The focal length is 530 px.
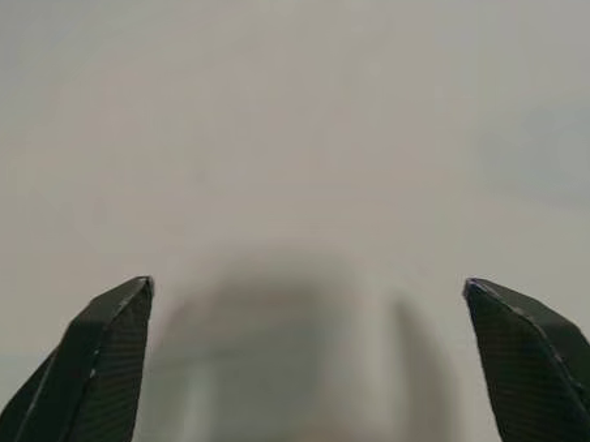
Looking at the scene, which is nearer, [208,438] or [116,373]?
[116,373]

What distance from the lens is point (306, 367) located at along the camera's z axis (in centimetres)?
15.4

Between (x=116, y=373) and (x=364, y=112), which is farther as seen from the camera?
(x=364, y=112)

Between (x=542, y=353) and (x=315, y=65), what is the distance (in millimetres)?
153

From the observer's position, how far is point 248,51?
219 mm

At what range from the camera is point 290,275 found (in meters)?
0.168

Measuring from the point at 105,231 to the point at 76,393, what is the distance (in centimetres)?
12.6

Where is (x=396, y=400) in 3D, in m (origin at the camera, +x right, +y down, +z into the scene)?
(0.028, 0.049, 0.145)

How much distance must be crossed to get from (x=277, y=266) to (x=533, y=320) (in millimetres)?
94

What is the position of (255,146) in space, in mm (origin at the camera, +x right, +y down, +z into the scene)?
(-15, -27, 195)

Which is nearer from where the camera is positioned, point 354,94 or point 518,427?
point 518,427

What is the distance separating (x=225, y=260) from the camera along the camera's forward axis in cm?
17.3

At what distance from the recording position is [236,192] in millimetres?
186

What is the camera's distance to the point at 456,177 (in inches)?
6.82

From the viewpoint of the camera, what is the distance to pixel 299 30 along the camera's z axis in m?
0.219

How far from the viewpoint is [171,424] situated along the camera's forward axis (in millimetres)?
153

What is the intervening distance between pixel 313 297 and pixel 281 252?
0.063ft

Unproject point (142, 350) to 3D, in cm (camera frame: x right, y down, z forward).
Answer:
(-2.9, 2.5, 10.0)

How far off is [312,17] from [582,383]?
184 millimetres

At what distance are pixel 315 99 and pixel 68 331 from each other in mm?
141

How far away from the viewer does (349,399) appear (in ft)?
0.487
